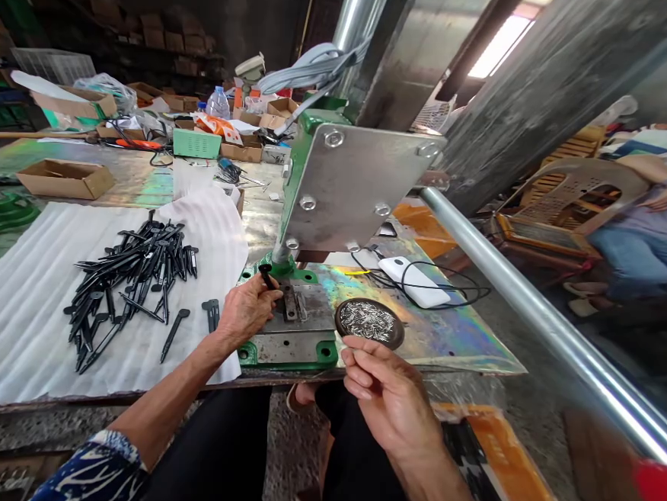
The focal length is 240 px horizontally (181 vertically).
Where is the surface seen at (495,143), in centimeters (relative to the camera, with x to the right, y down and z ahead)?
(75.5, -69.3, 136.1)

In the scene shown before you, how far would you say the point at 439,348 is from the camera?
1.575 ft

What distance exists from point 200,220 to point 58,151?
0.686 meters

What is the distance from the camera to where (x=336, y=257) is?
57.3 cm

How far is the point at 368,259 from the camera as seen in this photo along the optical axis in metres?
0.604

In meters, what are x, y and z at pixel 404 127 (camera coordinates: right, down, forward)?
(0.036, -0.088, 0.139)

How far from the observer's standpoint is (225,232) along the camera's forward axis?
19.00 inches

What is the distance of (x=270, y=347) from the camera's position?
0.330m

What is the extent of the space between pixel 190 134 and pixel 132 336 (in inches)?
32.49

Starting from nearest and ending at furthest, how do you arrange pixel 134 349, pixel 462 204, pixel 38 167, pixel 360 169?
pixel 360 169 → pixel 134 349 → pixel 38 167 → pixel 462 204

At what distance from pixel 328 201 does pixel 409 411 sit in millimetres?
239

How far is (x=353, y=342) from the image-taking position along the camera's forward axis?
0.298 m

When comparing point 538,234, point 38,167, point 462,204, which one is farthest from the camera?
point 462,204

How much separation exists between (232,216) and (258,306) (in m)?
0.305

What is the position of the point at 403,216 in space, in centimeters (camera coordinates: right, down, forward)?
(40.2, -27.7, 159.5)

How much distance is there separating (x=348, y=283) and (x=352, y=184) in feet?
1.283

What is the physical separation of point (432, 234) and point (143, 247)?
157.3 centimetres

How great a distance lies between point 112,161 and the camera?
0.636 metres

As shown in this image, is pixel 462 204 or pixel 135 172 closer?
pixel 135 172

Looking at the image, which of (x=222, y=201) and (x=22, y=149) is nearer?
(x=222, y=201)

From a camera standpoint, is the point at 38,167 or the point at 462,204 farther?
the point at 462,204

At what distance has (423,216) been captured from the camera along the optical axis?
1.572 m

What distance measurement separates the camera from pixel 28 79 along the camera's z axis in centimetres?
58.3
